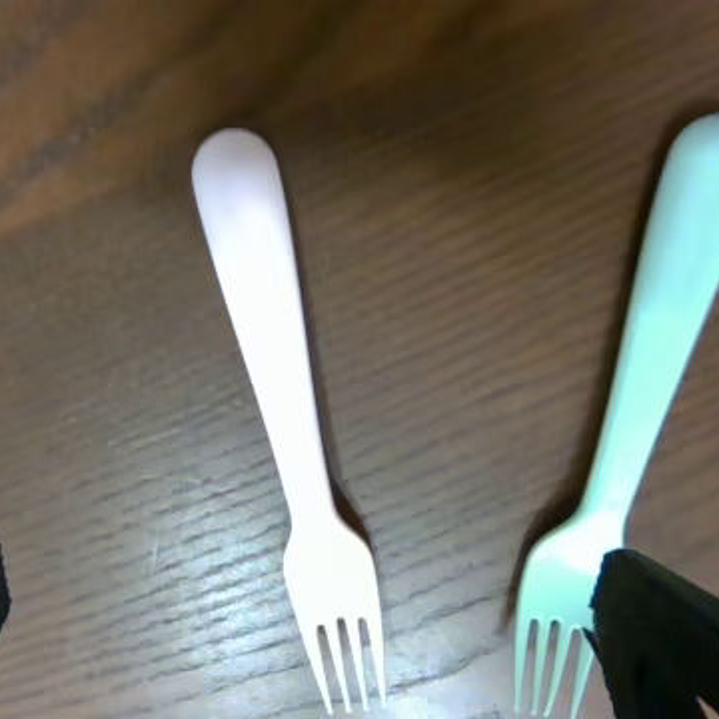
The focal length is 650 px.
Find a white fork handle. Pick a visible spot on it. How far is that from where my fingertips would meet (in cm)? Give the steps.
Where the fingertips would meet: at (292, 595), depth ~ 9.5 cm
White fork handle: at (240, 196), depth ~ 16.7 cm
Forward = object depth - fingertip depth = 16.7 - 9.5 = 7.2 cm
Right of the fingertips ~ -1.3 cm
Down from the fingertips ~ -7.6 cm
Distance = sqrt(forward**2 + right**2 + down**2) = sqrt(7.2**2 + (-1.3)**2 + (-7.6)**2) = 10.5 cm
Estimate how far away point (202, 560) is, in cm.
19.1
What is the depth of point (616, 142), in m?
0.162
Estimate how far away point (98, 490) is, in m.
0.190
